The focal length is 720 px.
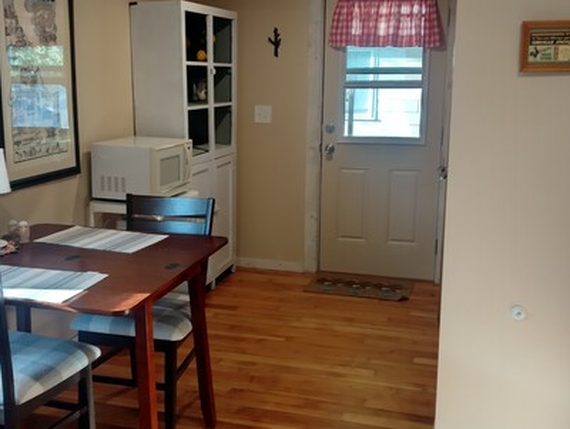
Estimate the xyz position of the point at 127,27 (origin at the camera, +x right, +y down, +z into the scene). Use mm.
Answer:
(-935, -1107, 4223)

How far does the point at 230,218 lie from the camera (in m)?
5.17

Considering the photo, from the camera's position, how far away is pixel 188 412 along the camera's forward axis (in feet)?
10.1

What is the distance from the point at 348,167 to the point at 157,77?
63.4 inches

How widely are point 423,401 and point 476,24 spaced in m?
1.69

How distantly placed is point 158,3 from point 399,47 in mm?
1700

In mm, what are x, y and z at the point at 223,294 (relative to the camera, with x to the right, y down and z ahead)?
(-418, 537, 4798)

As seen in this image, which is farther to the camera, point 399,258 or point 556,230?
point 399,258

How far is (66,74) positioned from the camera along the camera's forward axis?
3.53 metres

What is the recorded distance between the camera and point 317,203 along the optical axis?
5.30 meters

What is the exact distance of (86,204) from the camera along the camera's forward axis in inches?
149

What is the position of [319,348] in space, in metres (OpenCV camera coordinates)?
(0.19, 0.72, 3.87)

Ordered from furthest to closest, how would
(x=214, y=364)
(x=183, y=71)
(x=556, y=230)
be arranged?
(x=183, y=71) > (x=214, y=364) > (x=556, y=230)

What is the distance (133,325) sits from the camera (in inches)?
106

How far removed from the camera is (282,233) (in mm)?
5377

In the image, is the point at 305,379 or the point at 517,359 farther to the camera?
the point at 305,379

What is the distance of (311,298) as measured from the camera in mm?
4729

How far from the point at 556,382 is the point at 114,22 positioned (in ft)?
9.71

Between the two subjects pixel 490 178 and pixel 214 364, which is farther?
pixel 214 364

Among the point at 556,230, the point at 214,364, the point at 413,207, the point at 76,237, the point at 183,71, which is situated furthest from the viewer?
the point at 413,207

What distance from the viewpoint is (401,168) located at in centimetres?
513

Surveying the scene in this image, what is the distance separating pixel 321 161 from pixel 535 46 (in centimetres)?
296

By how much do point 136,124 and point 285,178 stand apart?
1.34 meters
